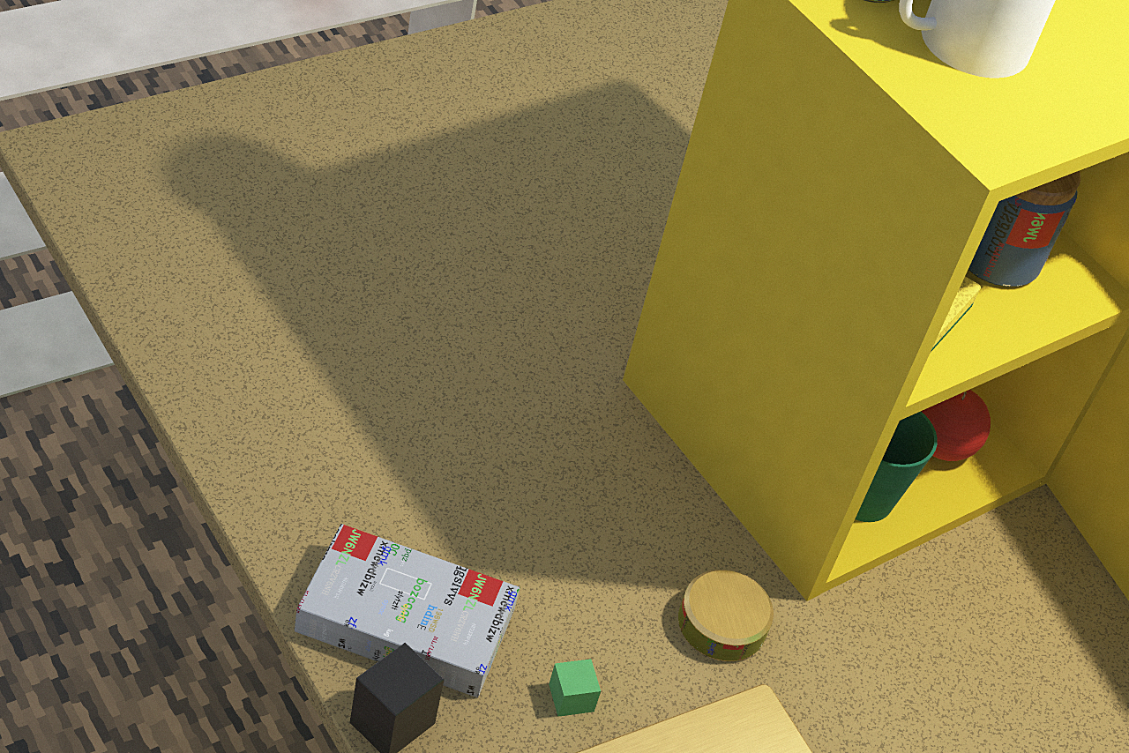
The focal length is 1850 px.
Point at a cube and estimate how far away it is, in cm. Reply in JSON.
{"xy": [574, 687], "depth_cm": 162.9}
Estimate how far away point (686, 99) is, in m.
2.269
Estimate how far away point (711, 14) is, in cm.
239.6
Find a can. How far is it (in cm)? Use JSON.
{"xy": [725, 615], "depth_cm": 170.7}
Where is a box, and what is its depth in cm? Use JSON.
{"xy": [407, 606], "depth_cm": 165.3}
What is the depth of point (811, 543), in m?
1.740
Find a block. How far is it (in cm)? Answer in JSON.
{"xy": [396, 700], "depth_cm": 154.5}
